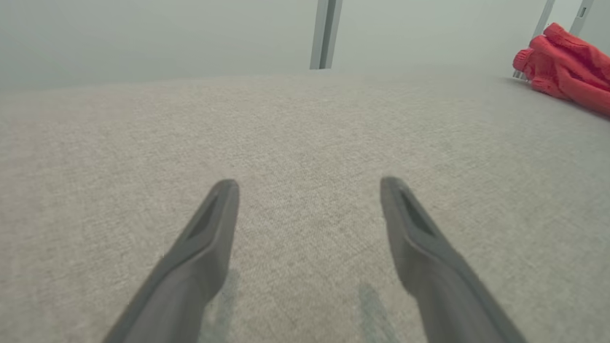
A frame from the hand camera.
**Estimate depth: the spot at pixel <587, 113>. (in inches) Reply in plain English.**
Close to 14.2 inches.

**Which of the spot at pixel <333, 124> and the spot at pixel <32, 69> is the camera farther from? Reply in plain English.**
It's the spot at pixel <32, 69>.

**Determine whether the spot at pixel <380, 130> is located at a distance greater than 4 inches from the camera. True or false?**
true

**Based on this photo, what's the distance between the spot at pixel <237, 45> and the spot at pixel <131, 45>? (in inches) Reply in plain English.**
Estimated: 6.9 inches.

